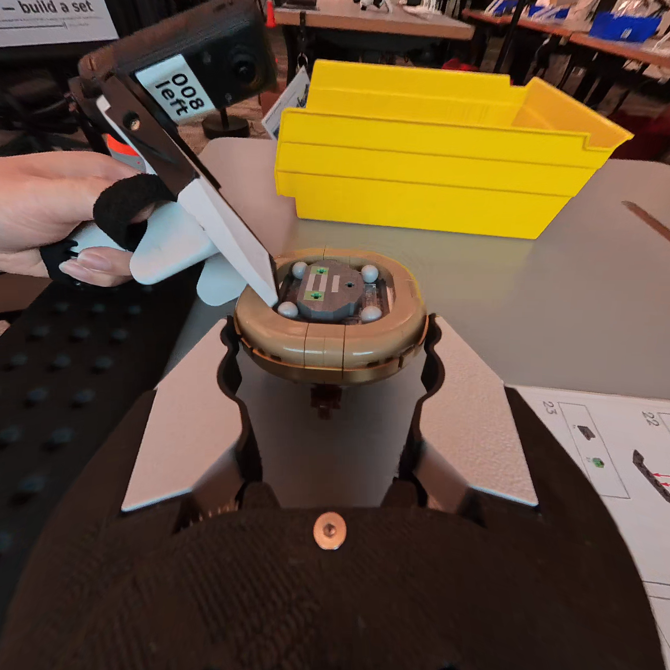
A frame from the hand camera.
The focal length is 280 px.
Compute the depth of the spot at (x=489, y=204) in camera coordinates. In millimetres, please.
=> The spot at (x=489, y=204) sits about 278 millimetres away.
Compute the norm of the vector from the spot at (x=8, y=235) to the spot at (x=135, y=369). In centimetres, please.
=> 9.1 centimetres
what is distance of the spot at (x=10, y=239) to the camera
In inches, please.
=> Estimated at 5.9 inches.
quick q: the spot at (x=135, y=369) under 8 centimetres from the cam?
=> Nope
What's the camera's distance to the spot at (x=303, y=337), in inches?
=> About 4.6 inches.
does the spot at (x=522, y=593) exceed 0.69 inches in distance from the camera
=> Yep
